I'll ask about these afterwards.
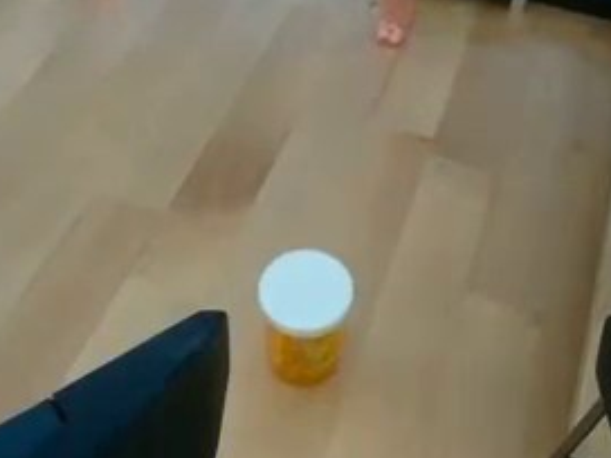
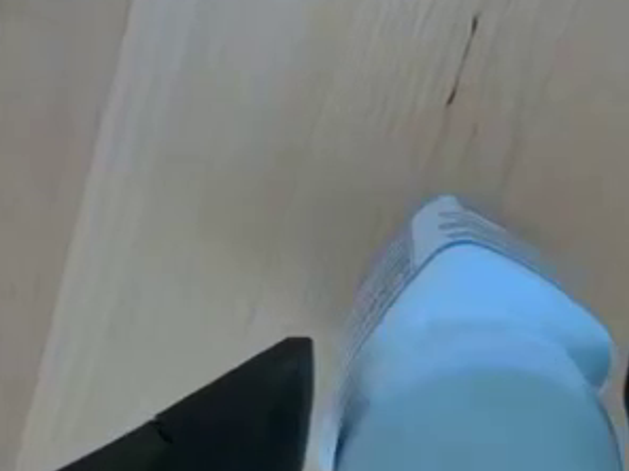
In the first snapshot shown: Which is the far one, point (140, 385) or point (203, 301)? point (203, 301)
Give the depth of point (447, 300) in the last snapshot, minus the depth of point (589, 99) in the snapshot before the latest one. -42.7 centimetres
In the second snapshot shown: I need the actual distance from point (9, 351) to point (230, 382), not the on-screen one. 11.7 centimetres
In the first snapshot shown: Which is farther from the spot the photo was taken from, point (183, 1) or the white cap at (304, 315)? point (183, 1)
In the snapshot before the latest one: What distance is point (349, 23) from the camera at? 57.4 centimetres
